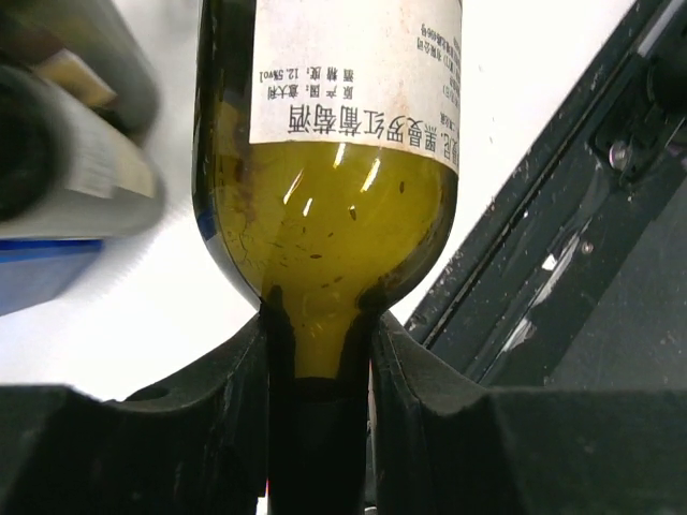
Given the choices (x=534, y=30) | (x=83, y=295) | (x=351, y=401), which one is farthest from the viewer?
(x=534, y=30)

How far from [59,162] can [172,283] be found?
0.195 m

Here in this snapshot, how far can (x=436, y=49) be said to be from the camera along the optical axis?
0.336 ft

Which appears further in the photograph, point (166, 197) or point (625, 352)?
point (625, 352)

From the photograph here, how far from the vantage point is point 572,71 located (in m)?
0.408

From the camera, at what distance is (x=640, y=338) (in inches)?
17.43

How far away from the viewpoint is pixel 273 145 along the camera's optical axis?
93 millimetres

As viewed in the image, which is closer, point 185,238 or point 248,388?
point 248,388

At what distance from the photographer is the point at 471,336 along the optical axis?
40.5cm

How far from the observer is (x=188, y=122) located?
34.0 cm

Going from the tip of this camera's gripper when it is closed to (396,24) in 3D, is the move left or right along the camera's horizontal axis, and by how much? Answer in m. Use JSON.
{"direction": "right", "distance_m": 0.018}

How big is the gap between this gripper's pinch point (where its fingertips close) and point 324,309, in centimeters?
4.0

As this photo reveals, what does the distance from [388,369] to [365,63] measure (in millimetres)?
67

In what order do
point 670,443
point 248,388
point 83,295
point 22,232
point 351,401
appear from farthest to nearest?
1. point 83,295
2. point 22,232
3. point 351,401
4. point 248,388
5. point 670,443

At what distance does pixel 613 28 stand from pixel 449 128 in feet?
1.429

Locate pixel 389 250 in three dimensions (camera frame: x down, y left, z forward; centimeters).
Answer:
(-0.3, -1.1, 10.5)

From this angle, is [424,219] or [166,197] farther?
[166,197]

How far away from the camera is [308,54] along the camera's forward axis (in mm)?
91

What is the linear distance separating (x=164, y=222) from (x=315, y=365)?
0.897 ft

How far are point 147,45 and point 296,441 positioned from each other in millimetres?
340

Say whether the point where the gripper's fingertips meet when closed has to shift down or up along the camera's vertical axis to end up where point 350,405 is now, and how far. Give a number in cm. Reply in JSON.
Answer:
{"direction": "down", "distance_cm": 2.1}

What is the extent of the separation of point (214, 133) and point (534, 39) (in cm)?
40.5

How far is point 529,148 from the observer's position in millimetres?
404

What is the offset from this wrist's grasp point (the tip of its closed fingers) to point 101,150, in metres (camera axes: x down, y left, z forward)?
(-0.071, 0.108, 0.046)

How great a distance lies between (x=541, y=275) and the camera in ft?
1.362

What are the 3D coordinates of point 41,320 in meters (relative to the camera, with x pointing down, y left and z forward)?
(0.045, 0.239, 0.326)

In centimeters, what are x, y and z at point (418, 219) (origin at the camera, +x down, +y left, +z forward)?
(-1.1, -1.8, 10.6)
